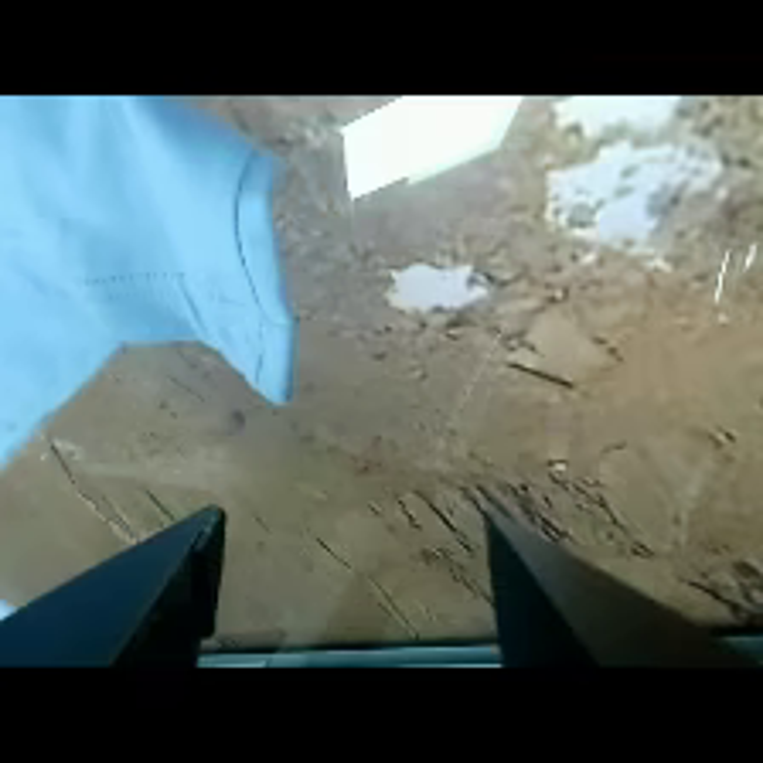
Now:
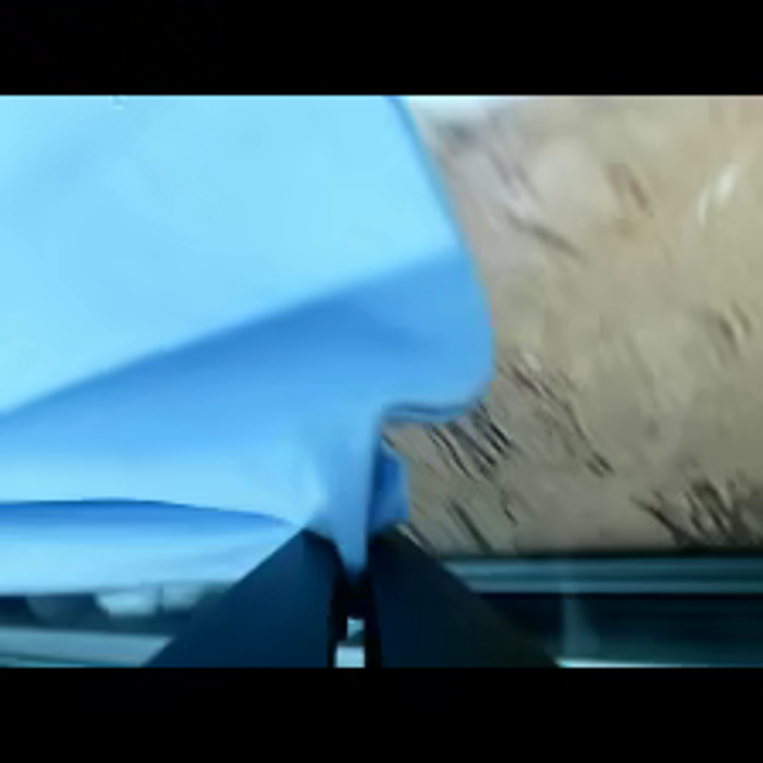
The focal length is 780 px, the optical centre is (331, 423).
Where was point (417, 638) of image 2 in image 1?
on the gripper
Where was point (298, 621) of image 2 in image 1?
on the gripper
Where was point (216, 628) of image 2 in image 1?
on the gripper
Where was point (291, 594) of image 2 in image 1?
on the gripper
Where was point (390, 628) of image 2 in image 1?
on the gripper
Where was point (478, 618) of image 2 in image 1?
on the gripper
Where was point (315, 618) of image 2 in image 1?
on the gripper
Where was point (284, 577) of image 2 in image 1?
on the gripper
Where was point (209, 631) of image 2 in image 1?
on the gripper
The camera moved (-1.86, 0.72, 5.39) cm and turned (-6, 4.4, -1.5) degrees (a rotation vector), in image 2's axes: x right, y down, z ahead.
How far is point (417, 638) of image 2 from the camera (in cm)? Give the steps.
Same point in image 1: it moves with the camera, so can't triangulate
Depth by eye ≈ 10.6 cm
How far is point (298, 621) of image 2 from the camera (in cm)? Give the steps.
Same point in image 1: it moves with the camera, so can't triangulate
Depth by eye ≈ 11.1 cm
